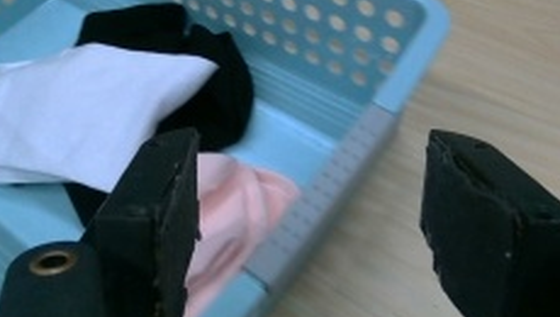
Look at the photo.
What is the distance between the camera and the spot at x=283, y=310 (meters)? 0.240 m
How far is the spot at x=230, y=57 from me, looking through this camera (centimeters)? 29.3 cm
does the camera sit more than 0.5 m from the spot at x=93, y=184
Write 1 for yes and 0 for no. 0
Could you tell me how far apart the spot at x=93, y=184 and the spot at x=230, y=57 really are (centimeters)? 10.2 cm
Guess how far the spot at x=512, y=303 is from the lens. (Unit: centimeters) 7.4 cm
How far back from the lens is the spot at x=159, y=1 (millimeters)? 347 mm
